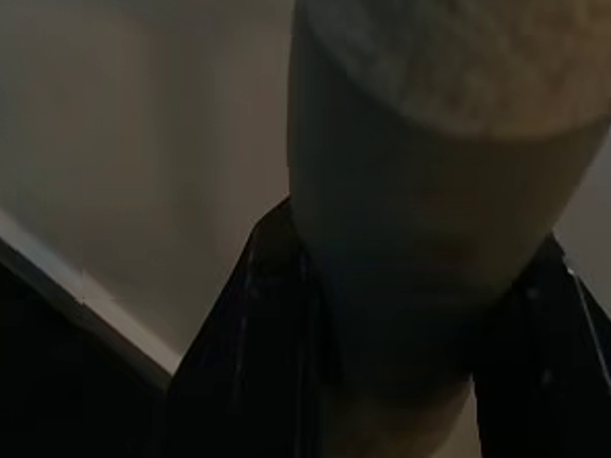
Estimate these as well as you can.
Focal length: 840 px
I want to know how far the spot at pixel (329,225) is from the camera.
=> 7.4 cm.
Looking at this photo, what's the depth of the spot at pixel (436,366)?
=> 8.5 cm.
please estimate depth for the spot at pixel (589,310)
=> 7.6 cm.
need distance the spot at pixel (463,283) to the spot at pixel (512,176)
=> 1.4 cm.
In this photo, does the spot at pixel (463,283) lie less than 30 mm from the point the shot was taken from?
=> No.
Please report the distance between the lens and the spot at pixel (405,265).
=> 7.3 cm.
